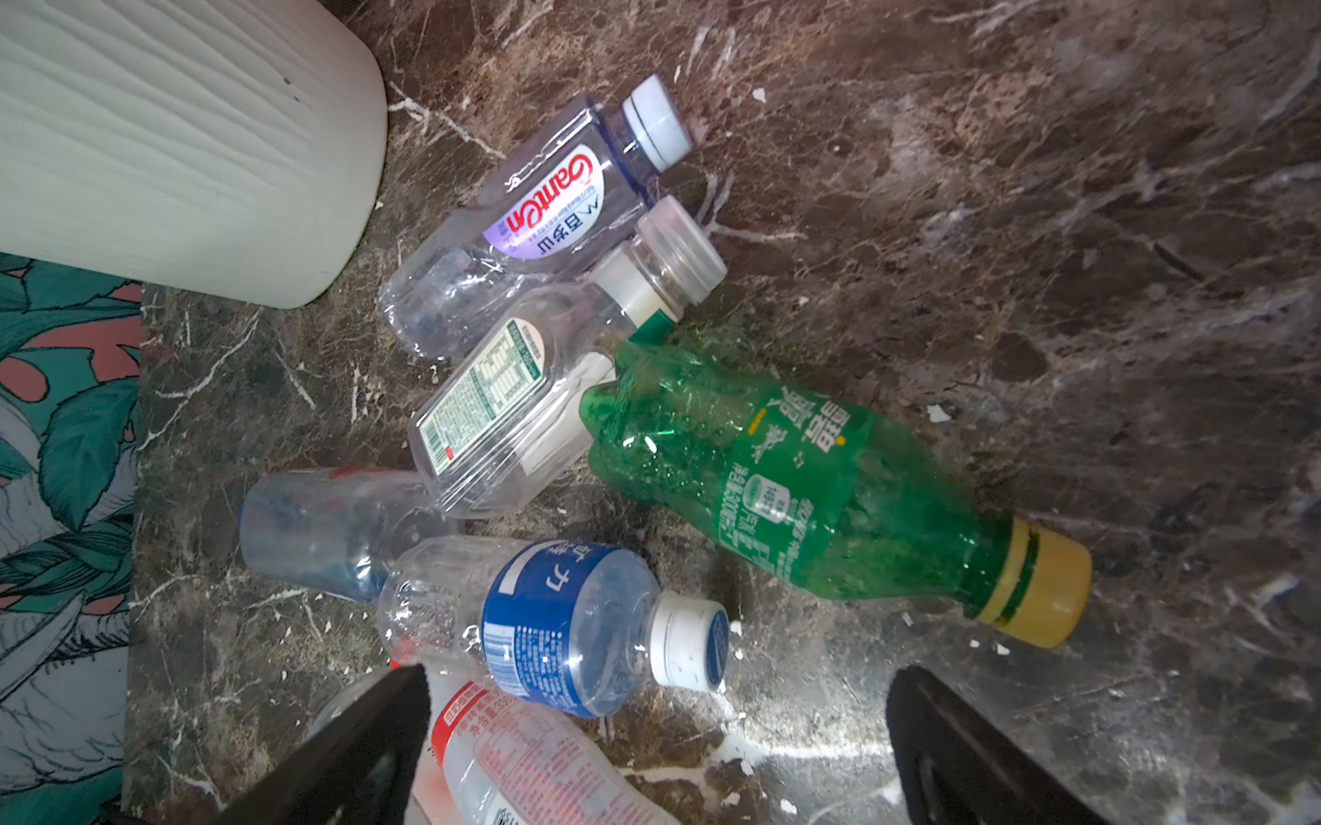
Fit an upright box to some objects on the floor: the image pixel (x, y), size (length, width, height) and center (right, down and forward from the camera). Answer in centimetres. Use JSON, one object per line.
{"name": "green plastic bottle", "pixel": [834, 499], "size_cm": [15.4, 5.4, 6.2], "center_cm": [5.1, 2.2, 16.5]}

